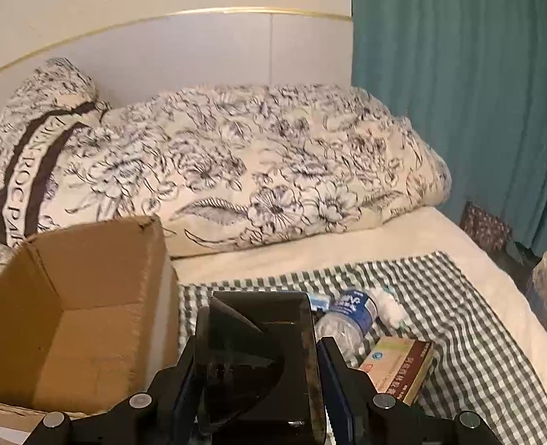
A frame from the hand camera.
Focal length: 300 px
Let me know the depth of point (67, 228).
It's 34.5 centimeters away.

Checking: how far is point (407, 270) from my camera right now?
49.0 centimeters or so.

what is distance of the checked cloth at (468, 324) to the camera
Depth: 36.8 centimeters.

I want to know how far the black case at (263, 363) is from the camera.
It's about 9.7 centimeters away.

